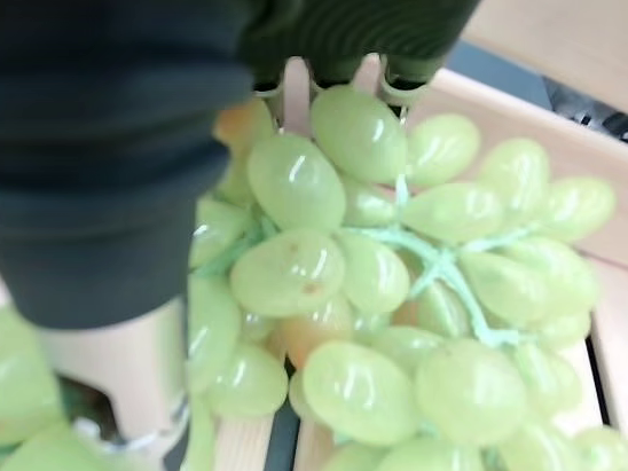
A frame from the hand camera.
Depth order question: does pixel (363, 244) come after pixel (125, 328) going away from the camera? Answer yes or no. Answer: Yes.
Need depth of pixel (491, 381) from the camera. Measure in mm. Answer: About 84 millimetres.
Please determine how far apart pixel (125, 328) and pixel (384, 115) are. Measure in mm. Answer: About 90 millimetres.
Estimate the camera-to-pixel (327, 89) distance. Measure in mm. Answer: About 113 millimetres.
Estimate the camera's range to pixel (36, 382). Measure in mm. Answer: About 72 millimetres.
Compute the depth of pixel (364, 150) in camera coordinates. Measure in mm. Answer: About 108 millimetres.
